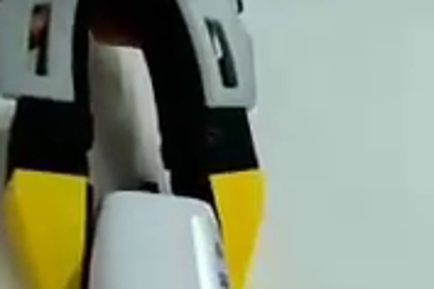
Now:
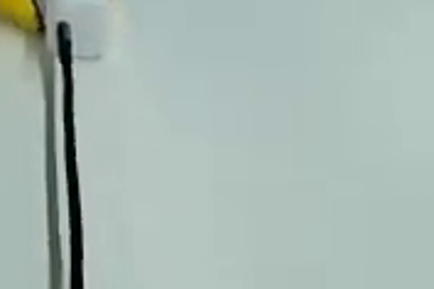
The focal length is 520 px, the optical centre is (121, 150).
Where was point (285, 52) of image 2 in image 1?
out of view
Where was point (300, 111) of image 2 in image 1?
out of view
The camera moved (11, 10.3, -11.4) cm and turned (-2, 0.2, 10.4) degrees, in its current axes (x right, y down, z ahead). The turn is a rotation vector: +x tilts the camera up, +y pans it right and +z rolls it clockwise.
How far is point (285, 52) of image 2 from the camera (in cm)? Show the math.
Same point in image 1: out of view, so can't triangulate
Estimated depth ≈ 33.6 cm
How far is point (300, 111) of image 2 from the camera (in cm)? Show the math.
Same point in image 1: out of view, so can't triangulate
Estimated depth ≈ 28.1 cm
